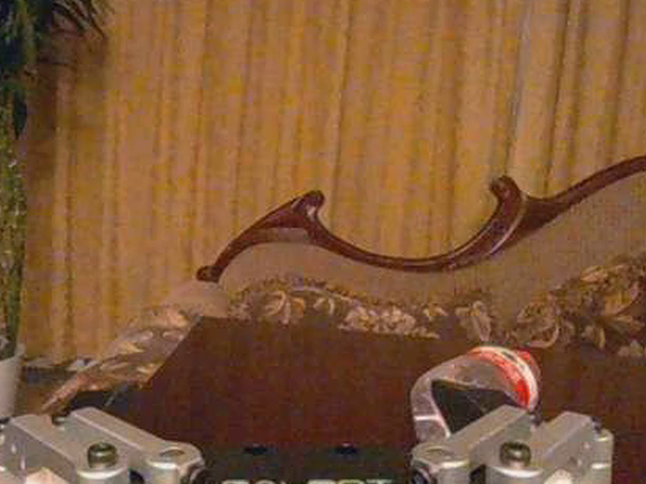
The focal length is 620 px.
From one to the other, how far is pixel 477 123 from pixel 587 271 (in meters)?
0.813

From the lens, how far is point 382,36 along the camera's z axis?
2.332m

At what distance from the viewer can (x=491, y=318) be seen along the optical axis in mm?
1728

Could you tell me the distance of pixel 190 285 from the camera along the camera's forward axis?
1854 millimetres

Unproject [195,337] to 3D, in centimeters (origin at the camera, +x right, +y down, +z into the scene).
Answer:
(-13.8, 10.3, 65.7)

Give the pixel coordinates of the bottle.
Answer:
(473, 379)

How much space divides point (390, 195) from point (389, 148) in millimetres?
180

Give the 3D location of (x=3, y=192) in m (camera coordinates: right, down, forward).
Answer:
(-0.959, -0.149, 1.767)

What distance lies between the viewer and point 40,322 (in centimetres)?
246.1

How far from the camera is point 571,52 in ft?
7.649

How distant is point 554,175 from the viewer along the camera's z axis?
2.385m

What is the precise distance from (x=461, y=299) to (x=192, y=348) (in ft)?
3.964

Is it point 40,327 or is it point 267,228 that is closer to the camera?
point 267,228

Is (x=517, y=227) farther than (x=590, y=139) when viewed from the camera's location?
No

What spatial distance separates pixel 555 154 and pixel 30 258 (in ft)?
6.808

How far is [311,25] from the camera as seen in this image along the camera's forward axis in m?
2.320

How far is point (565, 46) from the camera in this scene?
2.330m
